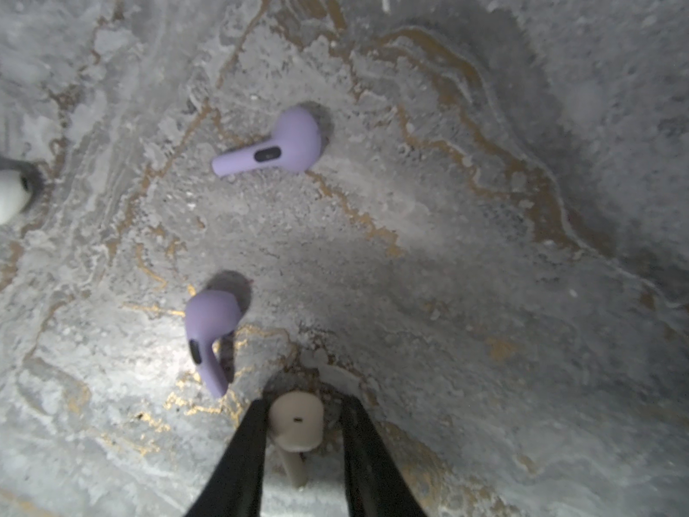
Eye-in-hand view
(1) The cream earbud at [295, 413]: how wide?
Solution: 1.5 centimeters.
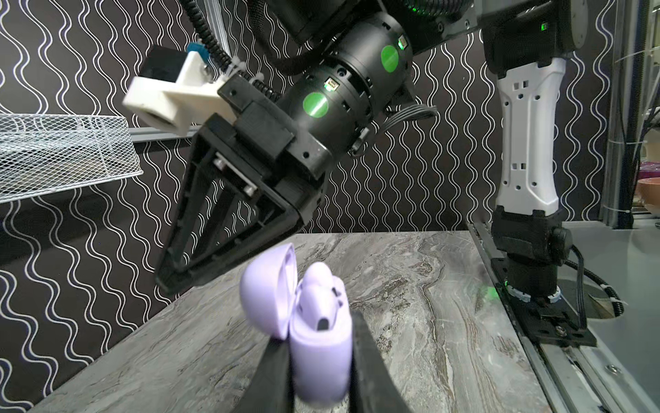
(2) The lid at [269, 280]: how wide?
A: 3.5 centimeters
B: 1.9 centimeters
Solution: B
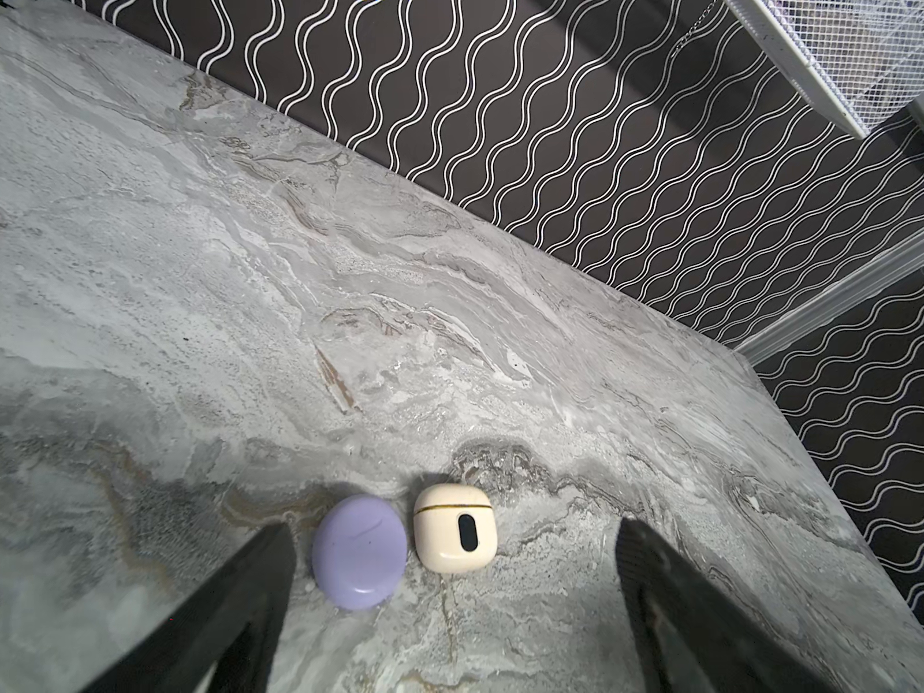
(3) The cream case at [454, 515]: how wide?
A: 3.2 centimeters
B: 5.1 centimeters
C: 8.0 centimeters
Solution: B
